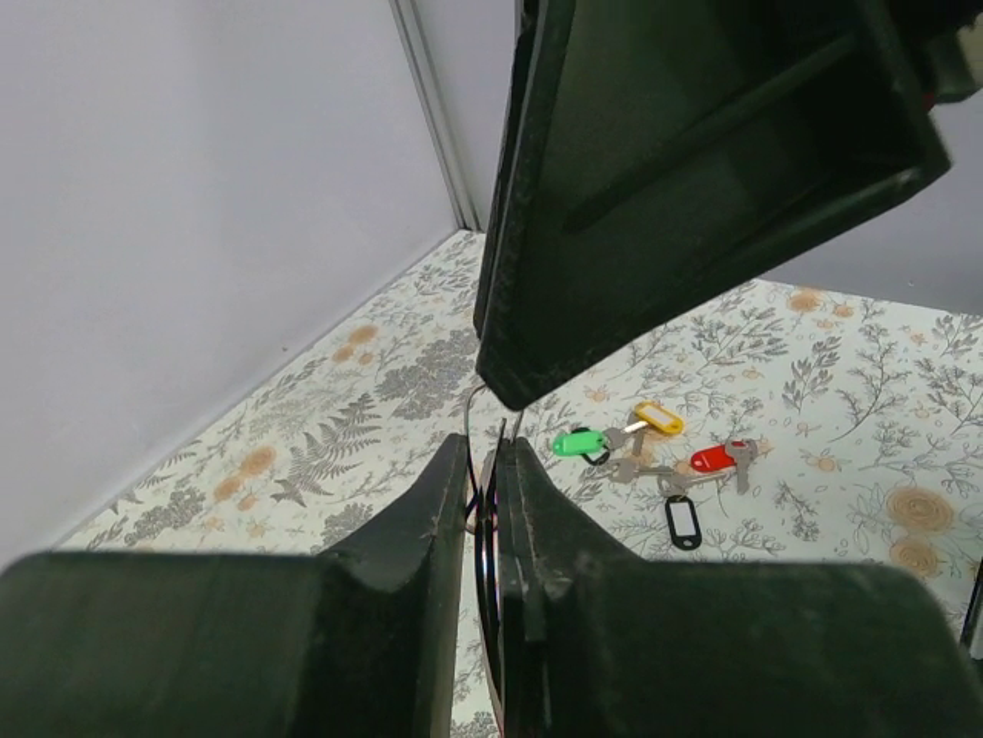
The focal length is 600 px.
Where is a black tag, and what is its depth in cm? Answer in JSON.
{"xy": [682, 520], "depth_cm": 45.3}
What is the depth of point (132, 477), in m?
0.673
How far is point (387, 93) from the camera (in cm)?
80.1
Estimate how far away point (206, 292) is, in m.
0.693
